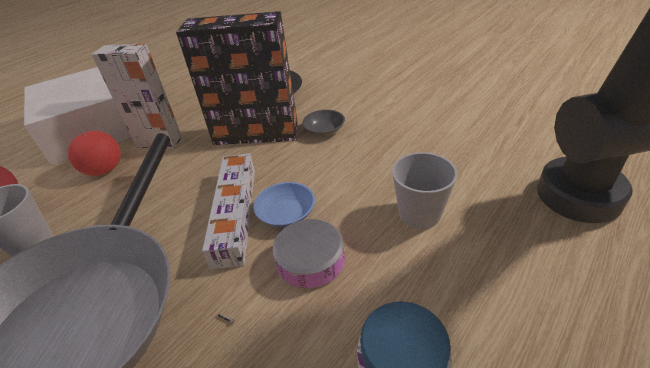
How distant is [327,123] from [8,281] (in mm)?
511

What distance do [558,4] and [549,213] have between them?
858 millimetres

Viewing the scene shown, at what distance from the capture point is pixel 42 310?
1.520ft

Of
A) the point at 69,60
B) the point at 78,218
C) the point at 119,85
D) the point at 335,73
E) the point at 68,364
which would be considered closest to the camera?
the point at 68,364

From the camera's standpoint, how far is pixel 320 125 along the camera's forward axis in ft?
2.353

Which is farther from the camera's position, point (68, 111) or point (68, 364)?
point (68, 111)

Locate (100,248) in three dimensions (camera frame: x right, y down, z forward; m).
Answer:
(-0.290, 0.083, 0.508)

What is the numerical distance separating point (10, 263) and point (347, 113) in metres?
0.554

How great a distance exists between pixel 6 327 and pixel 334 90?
64.3 cm

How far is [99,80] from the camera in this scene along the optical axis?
75.3cm

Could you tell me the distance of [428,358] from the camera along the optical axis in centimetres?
28.1

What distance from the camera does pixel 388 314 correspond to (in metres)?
0.310

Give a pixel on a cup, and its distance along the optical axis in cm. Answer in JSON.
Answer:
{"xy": [20, 220], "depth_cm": 48.4}

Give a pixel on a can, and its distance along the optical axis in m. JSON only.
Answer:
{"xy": [309, 253], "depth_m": 0.454}

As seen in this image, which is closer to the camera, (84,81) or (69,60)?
(84,81)

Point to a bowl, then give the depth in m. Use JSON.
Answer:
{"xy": [323, 122], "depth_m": 0.722}

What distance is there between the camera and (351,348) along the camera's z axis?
0.401m

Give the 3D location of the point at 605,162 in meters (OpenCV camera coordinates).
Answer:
(0.326, -0.025, 0.458)

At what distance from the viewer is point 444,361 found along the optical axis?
279 mm

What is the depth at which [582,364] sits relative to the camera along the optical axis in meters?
0.370
